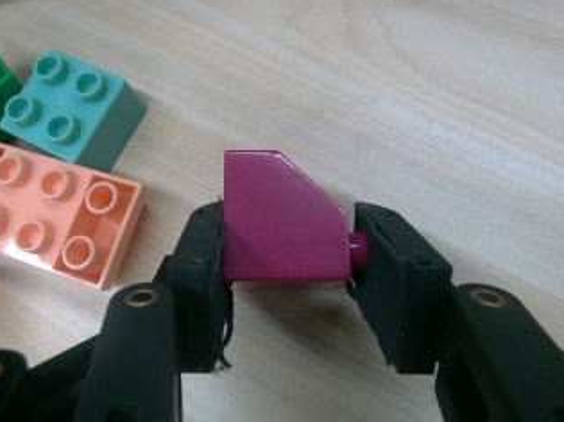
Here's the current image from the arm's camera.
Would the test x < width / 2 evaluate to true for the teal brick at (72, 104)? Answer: Yes.
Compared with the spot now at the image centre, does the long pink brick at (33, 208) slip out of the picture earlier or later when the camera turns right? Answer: Earlier.
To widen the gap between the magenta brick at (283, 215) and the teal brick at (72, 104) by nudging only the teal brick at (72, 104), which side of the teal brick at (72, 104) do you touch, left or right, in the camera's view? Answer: Right.
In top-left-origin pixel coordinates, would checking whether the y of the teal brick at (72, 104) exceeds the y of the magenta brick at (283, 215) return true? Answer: No.
